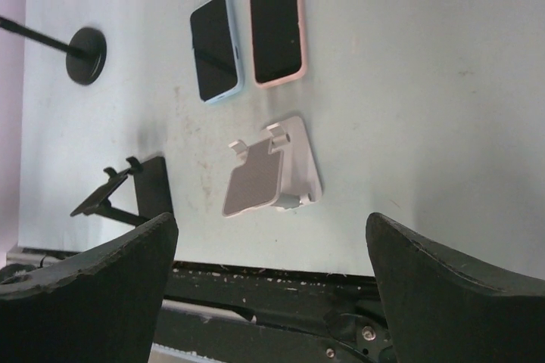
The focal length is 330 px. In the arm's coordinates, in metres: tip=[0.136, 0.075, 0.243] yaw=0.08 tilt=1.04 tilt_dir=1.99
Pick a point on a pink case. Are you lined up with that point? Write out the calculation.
Pink case: at (291, 77)
Spot straight below the gripper: (381, 209)
Offset right in the image ≈ -0.100 m
Offset up in the image ≈ 0.165 m
Image right, in the arm's axes = (cos(yaw), sin(yaw)) = (cos(0.08), sin(0.08)) = (0.997, 0.080)
Image up, in the arm's axes = (-sin(yaw), cos(yaw)) = (-0.080, 0.997)
Move = offset right × image right + offset up × image up = -0.100 × (0.997, 0.080) + 0.165 × (-0.080, 0.997) = (-0.113, 0.157) m
New position = tip + move = (0.136, 0.075) + (-0.113, 0.157) = (0.023, 0.232) m
Length of the move = √((-0.113)² + 0.157²) = 0.193 m
Lined up (within 0.02 m)? 0.193 ≥ 0.02, so no
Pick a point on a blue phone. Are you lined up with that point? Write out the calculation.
Blue phone: at (218, 63)
Spot straight below the gripper: (381, 209)
Offset right in the image ≈ -0.213 m
Offset up in the image ≈ 0.207 m
Image right, in the arm's axes = (cos(yaw), sin(yaw)) = (cos(0.08), sin(0.08)) = (0.997, 0.080)
Image up, in the arm's axes = (-sin(yaw), cos(yaw)) = (-0.080, 0.997)
Move = offset right × image right + offset up × image up = -0.213 × (0.997, 0.080) + 0.207 × (-0.080, 0.997) = (-0.229, 0.189) m
New position = tip + move = (0.136, 0.075) + (-0.229, 0.189) = (-0.093, 0.264) m
Length of the move = √((-0.229)² + 0.189²) = 0.297 m
Lined up (within 0.02 m)? 0.297 ≥ 0.02, so no
